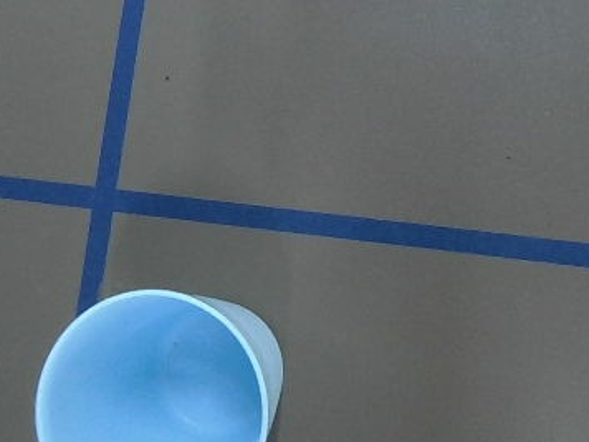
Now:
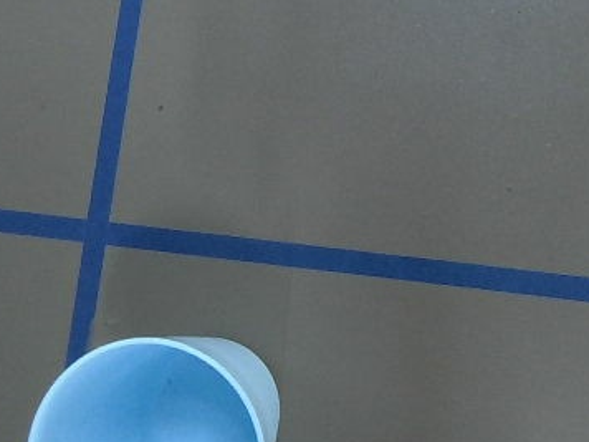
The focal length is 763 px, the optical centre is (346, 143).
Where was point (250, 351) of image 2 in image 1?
[254, 314]
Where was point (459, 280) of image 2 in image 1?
[459, 245]
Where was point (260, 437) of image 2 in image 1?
[264, 393]
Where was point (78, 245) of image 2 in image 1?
[86, 212]
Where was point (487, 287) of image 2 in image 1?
[486, 252]
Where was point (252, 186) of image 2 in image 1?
[256, 154]
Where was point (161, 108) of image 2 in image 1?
[167, 78]
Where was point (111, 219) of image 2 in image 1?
[119, 186]
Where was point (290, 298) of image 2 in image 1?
[293, 263]
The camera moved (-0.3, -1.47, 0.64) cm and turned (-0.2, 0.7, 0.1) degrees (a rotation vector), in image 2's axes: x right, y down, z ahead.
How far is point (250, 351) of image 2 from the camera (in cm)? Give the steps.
Match in image 1: (254, 314)
Lens distortion: small
With the camera's turn undone = (254, 314) rotated by (0.2, -0.7, -0.1) degrees = (245, 312)
Disparity in y = 312 - 351 = -39 px
Pixels from centre = 312 - 143 = 169 px
Depth = (focal length * move down - pixels from centre * move ahead) / disparity = (763 * (-1.47) - 169 * 0.64) / (-39) = (-1121.61 - 108.16) / (-39) = -1229.77 / (-39) = 31.5 cm
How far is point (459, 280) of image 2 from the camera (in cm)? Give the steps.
Match in image 1: (459, 245)
Lens distortion: small
With the camera's turn undone = (459, 245) rotated by (0.2, -0.7, -0.1) degrees = (450, 242)
Disparity in y = 242 - 280 = -38 px
Pixels from centre = 242 - 143 = 99 px
Depth = (focal length * move down - pixels from centre * move ahead) / disparity = (763 * (-1.47) - 99 * 0.64) / (-38) = (-1121.61 - 63.36) / (-38) = -1184.97 / (-38) = 31.2 cm
